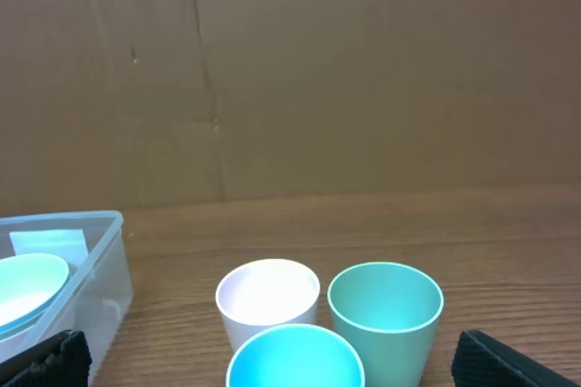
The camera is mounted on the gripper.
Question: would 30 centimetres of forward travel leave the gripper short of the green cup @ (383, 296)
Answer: No.

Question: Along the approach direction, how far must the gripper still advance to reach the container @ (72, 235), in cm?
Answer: 28.3 centimetres more.

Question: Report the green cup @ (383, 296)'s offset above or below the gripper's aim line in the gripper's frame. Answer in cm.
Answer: For the arm to point straight at the green cup @ (383, 296), its up/down shift in the gripper frame is 11.7 centimetres down.

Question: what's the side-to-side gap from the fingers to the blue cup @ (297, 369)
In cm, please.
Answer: For the blue cup @ (297, 369): 2.0 centimetres right.

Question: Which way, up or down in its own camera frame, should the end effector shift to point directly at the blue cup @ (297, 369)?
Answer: Shift down, then it points at the blue cup @ (297, 369).

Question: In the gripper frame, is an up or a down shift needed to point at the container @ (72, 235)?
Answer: To aim directly at the container @ (72, 235), the end effector must shift, in its own frame, down.

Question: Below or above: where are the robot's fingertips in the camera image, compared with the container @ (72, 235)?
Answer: In the camera image, the robot's fingertips are below the container @ (72, 235).

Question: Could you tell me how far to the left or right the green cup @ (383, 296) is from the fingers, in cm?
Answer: Close to 9.2 centimetres right.

